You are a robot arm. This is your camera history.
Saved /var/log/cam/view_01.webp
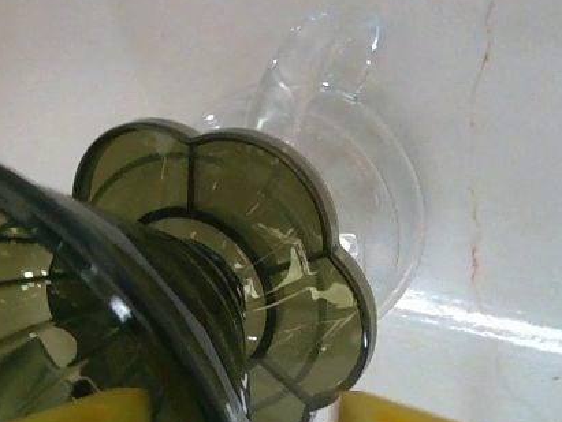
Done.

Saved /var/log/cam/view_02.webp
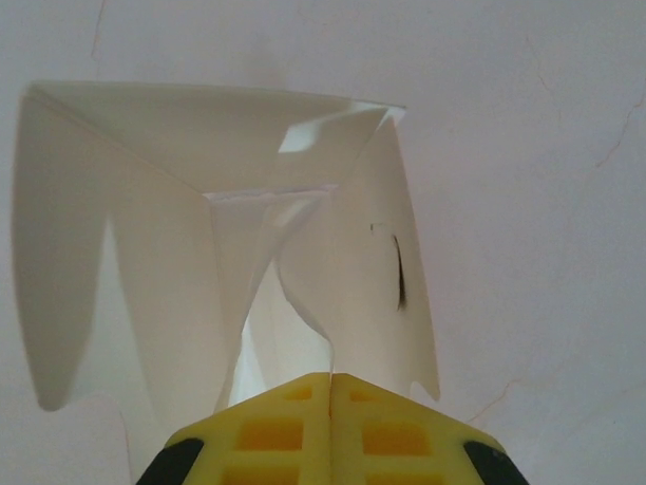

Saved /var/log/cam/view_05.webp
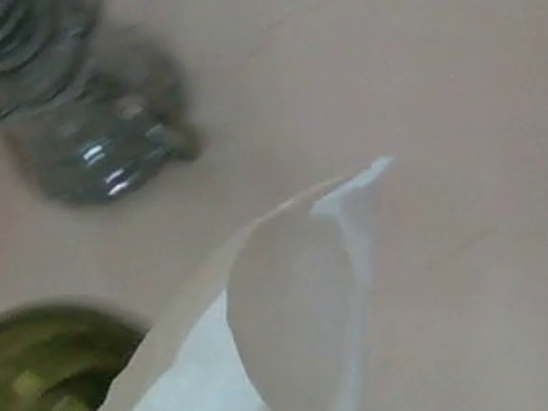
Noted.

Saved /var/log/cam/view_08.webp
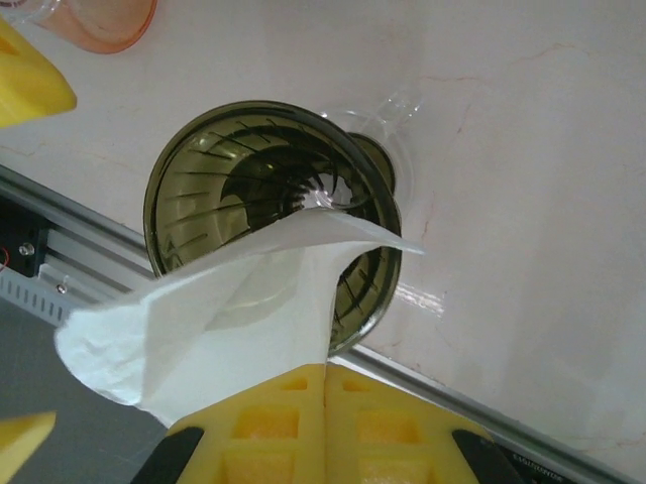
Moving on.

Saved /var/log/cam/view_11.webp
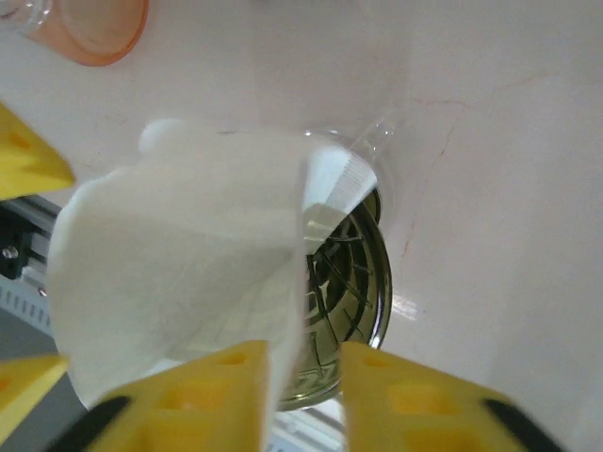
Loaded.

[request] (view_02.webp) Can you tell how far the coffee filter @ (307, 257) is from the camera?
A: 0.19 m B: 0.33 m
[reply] A
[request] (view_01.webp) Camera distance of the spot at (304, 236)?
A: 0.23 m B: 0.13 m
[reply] B
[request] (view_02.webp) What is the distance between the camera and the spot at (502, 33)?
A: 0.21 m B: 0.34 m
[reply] A
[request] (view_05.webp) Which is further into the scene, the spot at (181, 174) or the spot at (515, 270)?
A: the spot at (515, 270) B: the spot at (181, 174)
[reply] B
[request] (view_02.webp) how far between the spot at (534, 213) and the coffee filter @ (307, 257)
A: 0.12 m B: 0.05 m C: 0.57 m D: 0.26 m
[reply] A
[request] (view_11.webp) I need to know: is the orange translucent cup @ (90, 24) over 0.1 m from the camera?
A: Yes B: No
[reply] A
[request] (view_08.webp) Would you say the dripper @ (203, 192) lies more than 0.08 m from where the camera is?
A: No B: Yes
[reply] B
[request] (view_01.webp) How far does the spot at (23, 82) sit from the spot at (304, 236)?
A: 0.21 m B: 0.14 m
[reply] A
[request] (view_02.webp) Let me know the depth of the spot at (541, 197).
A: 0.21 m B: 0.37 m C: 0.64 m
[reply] A
